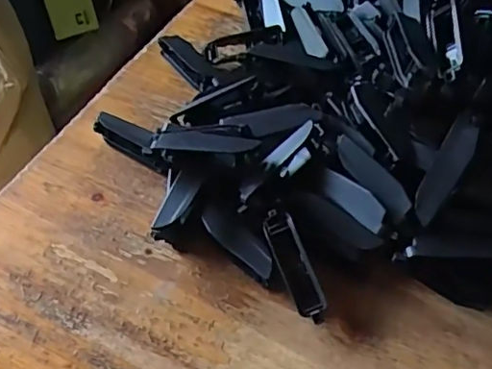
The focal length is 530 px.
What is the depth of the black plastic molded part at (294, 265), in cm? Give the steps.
Opposite edges: (270, 209), (319, 323)
Actual size ≈ 7.5 cm
Size in pixels = √((319 - 270)² + (323 - 209)²) = 124 px
Depth = focal length · actual size / size in pixels = 530 · 7.5 / 124 = 32.1 cm
